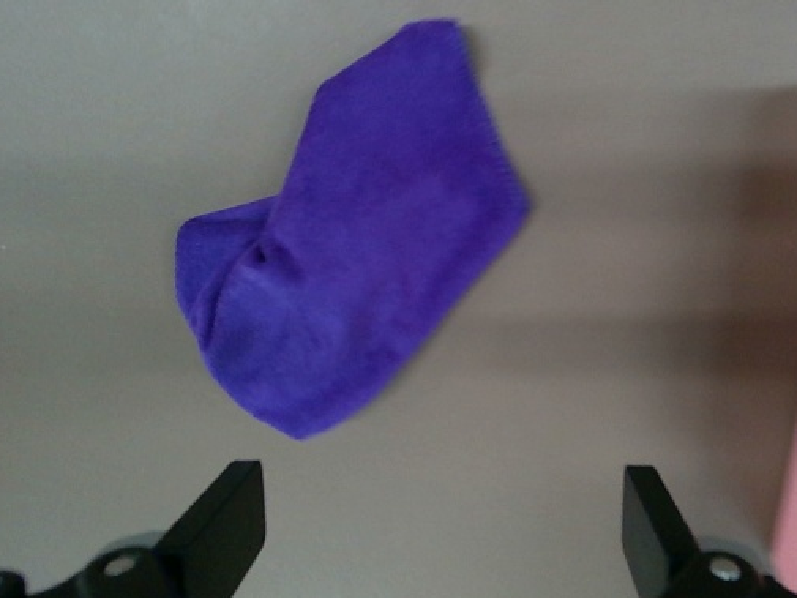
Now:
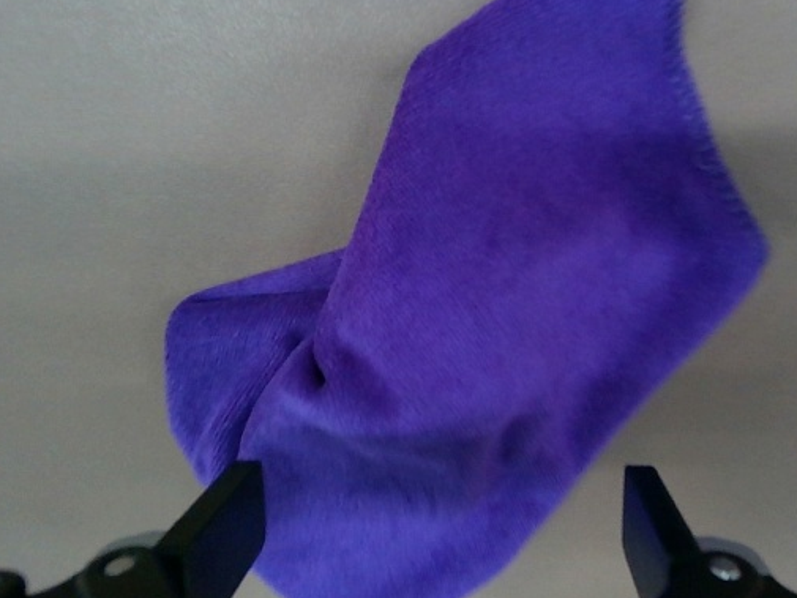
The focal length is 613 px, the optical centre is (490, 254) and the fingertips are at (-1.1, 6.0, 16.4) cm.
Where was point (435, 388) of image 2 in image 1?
[326, 268]
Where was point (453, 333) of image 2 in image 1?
[336, 237]
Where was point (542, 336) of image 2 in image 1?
[394, 247]
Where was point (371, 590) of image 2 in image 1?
[295, 403]
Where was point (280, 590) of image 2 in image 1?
[239, 401]
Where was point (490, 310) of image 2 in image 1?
[357, 225]
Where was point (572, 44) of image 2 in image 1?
[407, 82]
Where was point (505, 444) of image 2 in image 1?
[373, 310]
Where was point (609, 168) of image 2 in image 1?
[435, 151]
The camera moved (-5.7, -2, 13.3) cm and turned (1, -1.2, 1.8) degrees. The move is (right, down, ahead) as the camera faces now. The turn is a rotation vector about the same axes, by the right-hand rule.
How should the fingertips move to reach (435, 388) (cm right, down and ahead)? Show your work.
In image 1: (326, 268)
Lens distortion: small
Corrected for the turn = (326, 268) rotated by (-1, 1.2, -1.8) degrees = (340, 284)
Shift in y = 284 - 388 = -104 px
Pixels from centre = 284 - 254 = 30 px
Depth = (focal length × move down - pixels from centre × move ahead) / shift = (613 × (-2) - 30 × 13.3) / (-104) = (-1226 - 399) / (-104) = -1625 / (-104) = 15.6 cm
Right of the camera = (x - centre x) × depth / focal length = (435 - 490) × 15.6 / 613 = -1.4 cm
Down from the camera = (y - centre y) × depth / focal length = (388 - 254) × 15.6 / 613 = 3.4 cm
Offset = (right, down, depth) - fingertips = (-1.4, 3.4, 15.6) - (-1.1, 6.0, 16.4) = (-0.3, -2.6, -0.8) cm
Is that point where the fingertips would close? no
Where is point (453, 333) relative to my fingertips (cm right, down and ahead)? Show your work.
In image 1: (336, 237)
Lens distortion: small
Corrected for the turn = (336, 237) rotated by (-1, 1.2, -1.8) degrees = (349, 252)
Shift in x = 349 - 453 = -104 px
Pixels from centre = 349 - 490 = -141 px
Depth = (focal length × move right - pixels from centre × move ahead) / shift = (613 × (-5.7) - (-141) × 13.3) / (-104) = (-3494.1 - (-1875.3)) / (-104) = -1618.8 / (-104) = 15.6 cm
Right of the camera = (x - centre x) × depth / focal length = (453 - 490) × 15.6 / 613 = -0.9 cm
Down from the camera = (y - centre y) × depth / focal length = (333 - 254) × 15.6 / 613 = 2.0 cm
Offset = (right, down, depth) - fingertips = (-0.9, 2.0, 15.6) - (-1.1, 6.0, 16.4) = (0.2, -4.0, -0.8) cm
Is that point where the fingertips would close? no
